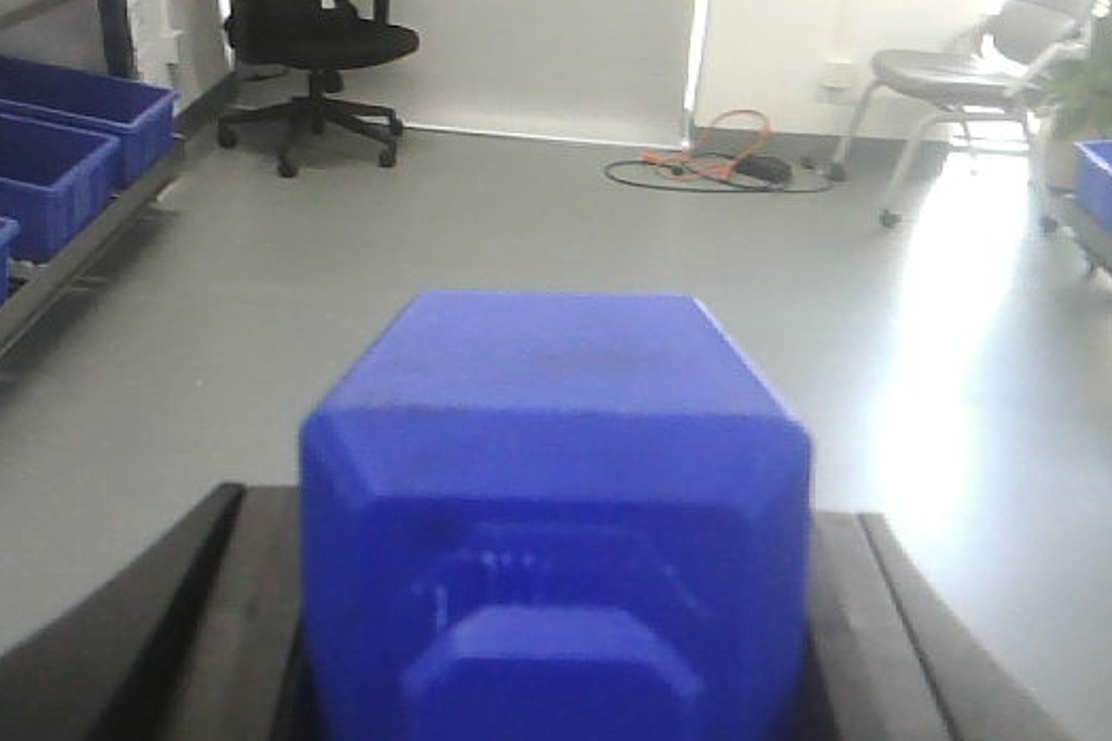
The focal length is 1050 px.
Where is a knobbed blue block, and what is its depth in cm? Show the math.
Location: (558, 481)
Opposite edges: (306, 592), (803, 599)
Apparent size = √((803 − 306)² + (599 − 592)²) = 497 px
Actual size ≈ 4.0 cm
Distance = focal length × actual size ÷ apparent size = 1050 × 4.0 ÷ 497 = 8.5 cm
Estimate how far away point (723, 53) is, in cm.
338.0
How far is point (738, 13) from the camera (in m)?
3.322
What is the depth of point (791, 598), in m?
0.084
